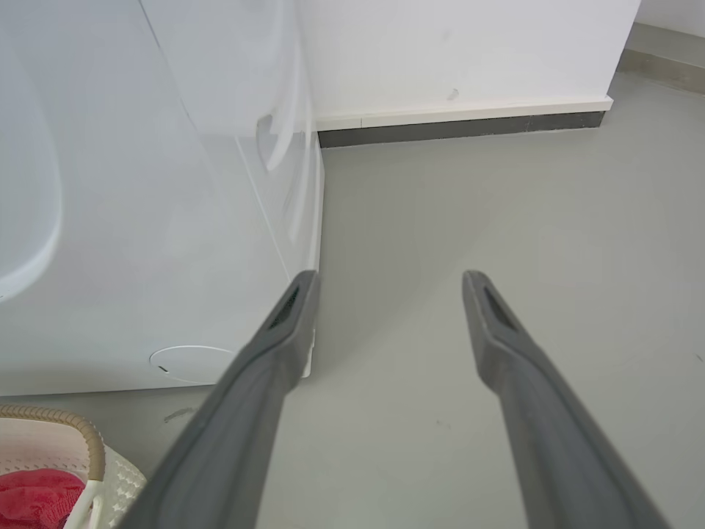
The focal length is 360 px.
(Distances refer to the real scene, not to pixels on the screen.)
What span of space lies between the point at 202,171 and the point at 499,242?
532mm

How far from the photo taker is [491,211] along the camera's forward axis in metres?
0.683

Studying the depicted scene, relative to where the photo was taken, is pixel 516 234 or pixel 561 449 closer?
pixel 561 449

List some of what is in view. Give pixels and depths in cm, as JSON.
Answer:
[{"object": "dark skirting", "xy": [460, 128], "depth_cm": 84.1}]

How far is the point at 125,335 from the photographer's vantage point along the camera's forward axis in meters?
0.384

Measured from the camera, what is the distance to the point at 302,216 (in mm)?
516

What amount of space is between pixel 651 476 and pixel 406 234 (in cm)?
48.3

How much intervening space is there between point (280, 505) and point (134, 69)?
17.17 inches

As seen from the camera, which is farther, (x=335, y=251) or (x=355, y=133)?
(x=355, y=133)

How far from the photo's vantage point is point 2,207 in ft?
0.917

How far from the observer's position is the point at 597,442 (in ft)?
0.192

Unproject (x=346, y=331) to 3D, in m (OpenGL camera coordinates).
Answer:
(-0.008, -0.101, -0.554)

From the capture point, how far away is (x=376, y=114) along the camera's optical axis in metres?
0.830

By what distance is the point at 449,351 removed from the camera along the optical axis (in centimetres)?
50.9

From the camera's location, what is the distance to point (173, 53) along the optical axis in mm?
192

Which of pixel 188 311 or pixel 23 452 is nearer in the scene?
pixel 188 311

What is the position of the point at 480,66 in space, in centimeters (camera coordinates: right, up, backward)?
(27.1, 42.1, -74.1)

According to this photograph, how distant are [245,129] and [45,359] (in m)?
0.358
